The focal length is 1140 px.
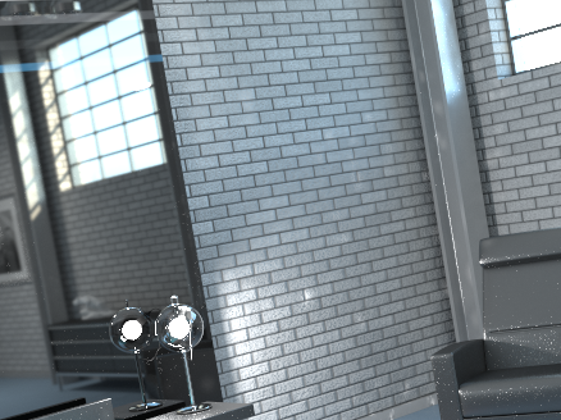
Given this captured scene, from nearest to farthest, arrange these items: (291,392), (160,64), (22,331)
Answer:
(22,331), (160,64), (291,392)

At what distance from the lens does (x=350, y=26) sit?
7296mm

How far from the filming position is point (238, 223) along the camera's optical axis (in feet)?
21.5

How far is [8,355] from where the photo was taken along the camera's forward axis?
212 inches

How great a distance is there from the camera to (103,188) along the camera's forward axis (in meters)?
5.82

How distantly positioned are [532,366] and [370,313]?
5.22 ft

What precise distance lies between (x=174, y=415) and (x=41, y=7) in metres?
2.16

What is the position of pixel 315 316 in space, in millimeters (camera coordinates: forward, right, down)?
(6857, 212, 647)

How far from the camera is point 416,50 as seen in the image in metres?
7.51

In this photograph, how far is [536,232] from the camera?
6034 millimetres

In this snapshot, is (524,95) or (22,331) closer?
(22,331)

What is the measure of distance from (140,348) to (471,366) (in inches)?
66.8

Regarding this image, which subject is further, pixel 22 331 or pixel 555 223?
pixel 555 223

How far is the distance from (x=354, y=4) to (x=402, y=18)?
0.43m

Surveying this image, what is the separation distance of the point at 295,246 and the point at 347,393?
98 cm

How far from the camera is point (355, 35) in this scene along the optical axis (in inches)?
288

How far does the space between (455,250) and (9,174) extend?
3.23 m

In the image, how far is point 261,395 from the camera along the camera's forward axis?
21.4ft

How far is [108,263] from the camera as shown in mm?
5790

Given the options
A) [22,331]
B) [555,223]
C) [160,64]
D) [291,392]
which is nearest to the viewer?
[22,331]

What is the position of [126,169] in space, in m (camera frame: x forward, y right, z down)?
(5.93, -0.81, -0.21)

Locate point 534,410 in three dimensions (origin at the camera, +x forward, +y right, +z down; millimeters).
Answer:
(5310, 1183, 935)

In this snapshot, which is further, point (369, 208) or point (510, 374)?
point (369, 208)
